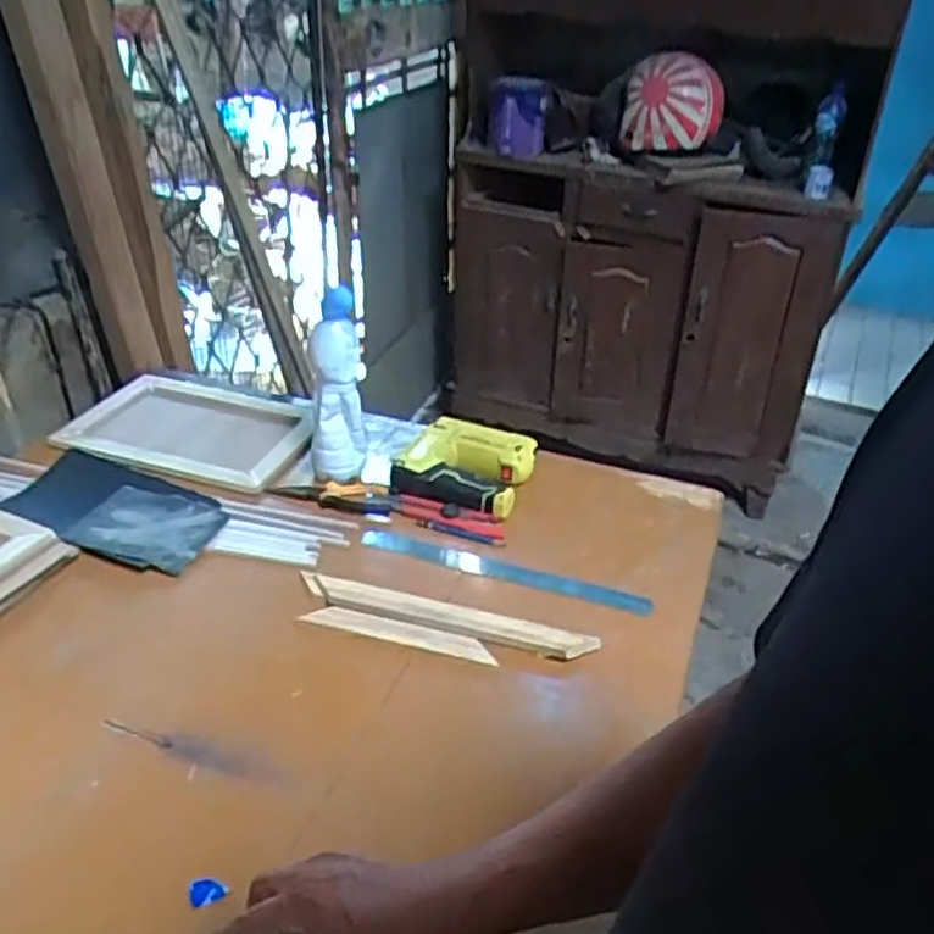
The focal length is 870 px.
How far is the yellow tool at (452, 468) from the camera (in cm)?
109.5
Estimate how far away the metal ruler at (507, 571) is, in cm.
96.4
